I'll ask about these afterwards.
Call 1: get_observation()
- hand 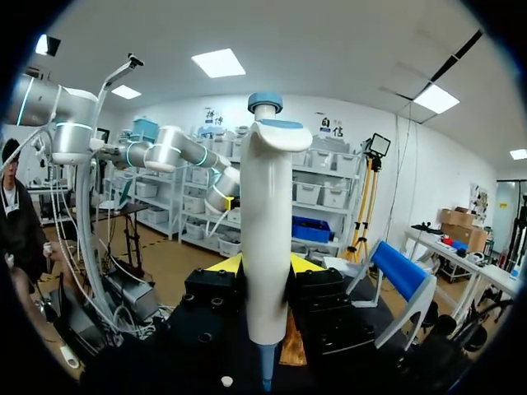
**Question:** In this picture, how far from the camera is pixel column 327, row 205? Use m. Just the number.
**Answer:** 1.91

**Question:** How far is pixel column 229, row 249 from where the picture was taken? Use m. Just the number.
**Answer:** 2.06

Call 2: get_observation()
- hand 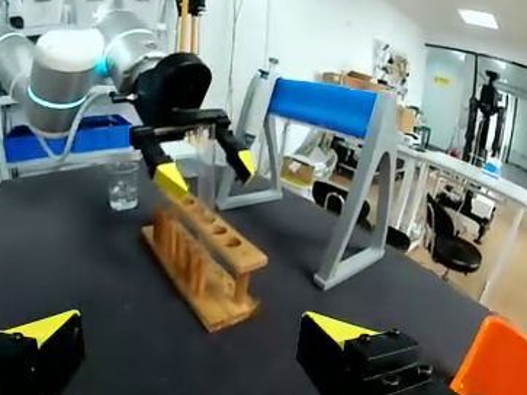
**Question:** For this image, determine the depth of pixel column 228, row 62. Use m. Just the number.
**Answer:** 2.69

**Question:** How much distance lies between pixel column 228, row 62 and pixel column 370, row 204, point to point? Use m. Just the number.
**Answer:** 1.79

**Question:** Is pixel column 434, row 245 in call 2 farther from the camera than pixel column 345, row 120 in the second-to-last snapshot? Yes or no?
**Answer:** No.

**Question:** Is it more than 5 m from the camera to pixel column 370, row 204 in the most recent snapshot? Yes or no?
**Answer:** No.

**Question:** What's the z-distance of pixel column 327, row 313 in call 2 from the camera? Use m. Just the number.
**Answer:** 0.37

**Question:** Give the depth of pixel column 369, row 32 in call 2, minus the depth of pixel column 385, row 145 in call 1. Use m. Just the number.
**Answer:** 2.28

